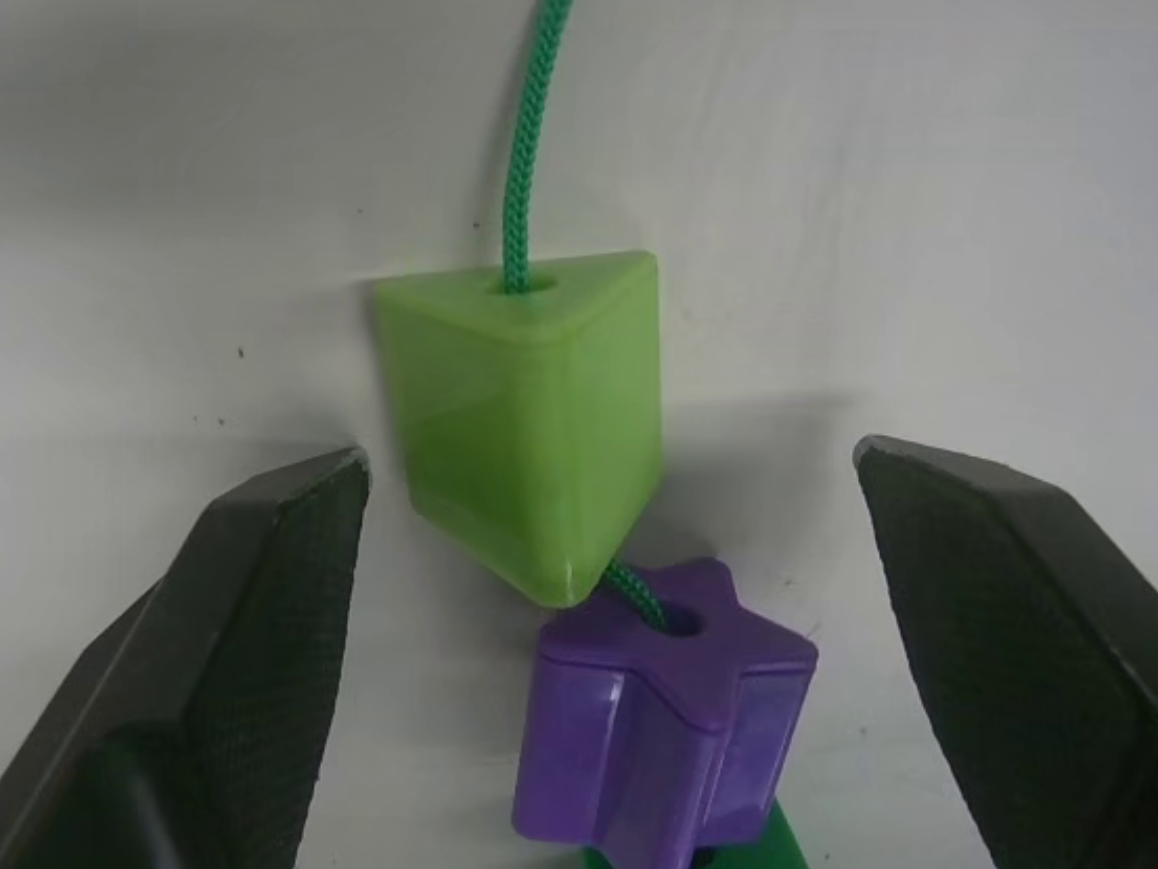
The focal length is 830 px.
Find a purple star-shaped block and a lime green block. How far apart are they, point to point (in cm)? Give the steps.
Purple star-shaped block: pixel (677, 723), depth: about 9.2 cm
Lime green block: pixel (530, 409), depth: about 8.0 cm
Gap in the image plane: about 3.9 cm
Depth gap = 9.2 - 8.0 = 1.2 cm
Total distance = sqrt(gap in the image plane^2 + depth gap^2) = sqrt(3.9^2 + 1.2^2) = 4.1 cm
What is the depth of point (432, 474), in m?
0.094
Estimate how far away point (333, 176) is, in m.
0.092
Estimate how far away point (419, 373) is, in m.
0.088
